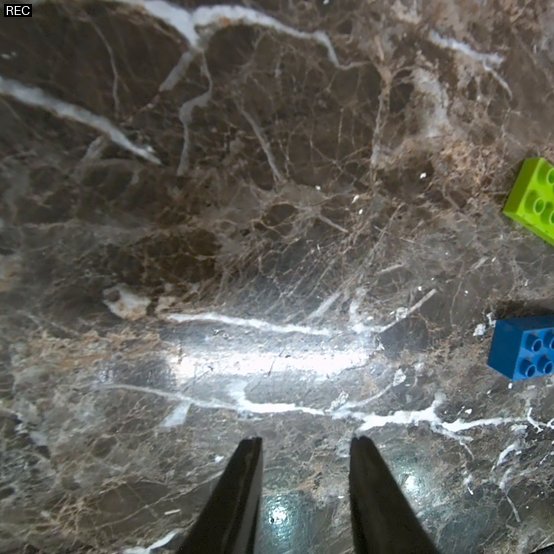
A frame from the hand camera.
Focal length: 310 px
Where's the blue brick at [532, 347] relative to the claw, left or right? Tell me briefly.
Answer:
right
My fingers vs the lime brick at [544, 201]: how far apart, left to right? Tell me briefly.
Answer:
Roughly 5.5in to the right.
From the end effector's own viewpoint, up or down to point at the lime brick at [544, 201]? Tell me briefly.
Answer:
Shift up.
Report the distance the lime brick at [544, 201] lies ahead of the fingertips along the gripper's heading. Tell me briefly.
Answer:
Around 4.6in forward.
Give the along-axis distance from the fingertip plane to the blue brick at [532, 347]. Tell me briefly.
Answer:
I'd say 3.4in.
